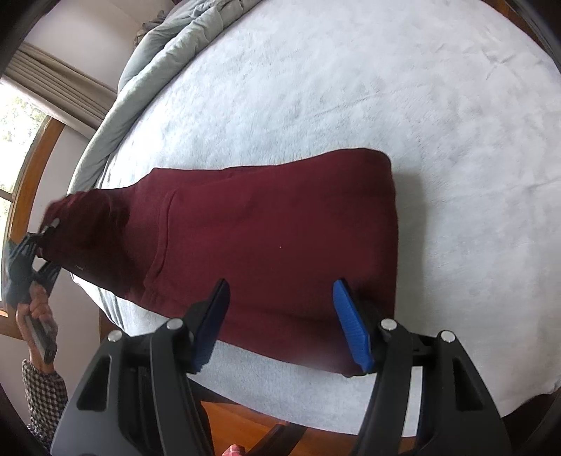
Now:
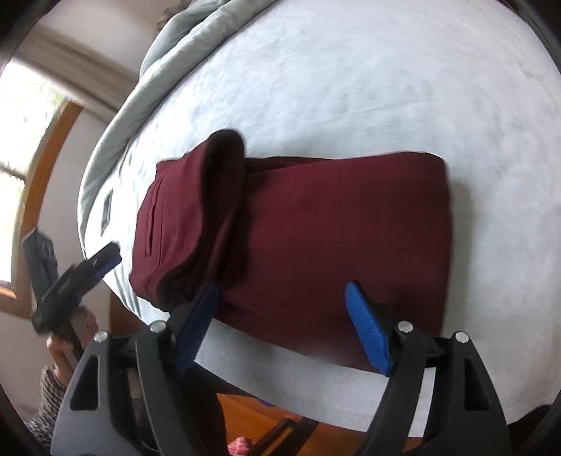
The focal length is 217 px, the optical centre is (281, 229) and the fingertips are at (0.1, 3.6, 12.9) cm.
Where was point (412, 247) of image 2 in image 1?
[351, 244]
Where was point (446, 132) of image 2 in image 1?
[394, 125]
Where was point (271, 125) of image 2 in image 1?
[231, 136]
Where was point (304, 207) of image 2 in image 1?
[248, 213]
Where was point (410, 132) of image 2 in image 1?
[357, 130]
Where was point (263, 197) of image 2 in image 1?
[213, 206]
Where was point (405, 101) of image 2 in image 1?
[355, 100]
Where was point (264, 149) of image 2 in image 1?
[223, 161]
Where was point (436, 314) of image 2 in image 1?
[387, 311]
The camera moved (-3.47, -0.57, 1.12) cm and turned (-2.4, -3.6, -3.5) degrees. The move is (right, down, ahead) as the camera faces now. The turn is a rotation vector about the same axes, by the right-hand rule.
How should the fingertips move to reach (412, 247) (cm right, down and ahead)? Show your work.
In image 1: (351, 244)
Lens distortion: too large to triangulate
Depth ≈ 13.4 cm
Right of the camera ≈ 9.4 cm
Down from the camera ≈ 1.3 cm
From the fingertips = (right, down, depth) - fingertips = (9.4, 1.3, 13.4) - (0.1, 3.6, 12.9) = (9.3, -2.3, 0.5) cm
Between the fingers? no
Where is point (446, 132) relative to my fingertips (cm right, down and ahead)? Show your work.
In image 1: (394, 125)
Lens distortion: too large to triangulate
Depth ≈ 15.7 cm
Right of the camera ≈ 17.0 cm
Down from the camera ≈ -10.0 cm
From the fingertips = (right, down, depth) - fingertips = (17.0, -10.0, 15.7) - (0.1, 3.6, 12.9) = (16.9, -13.6, 2.8) cm
Between the fingers? no
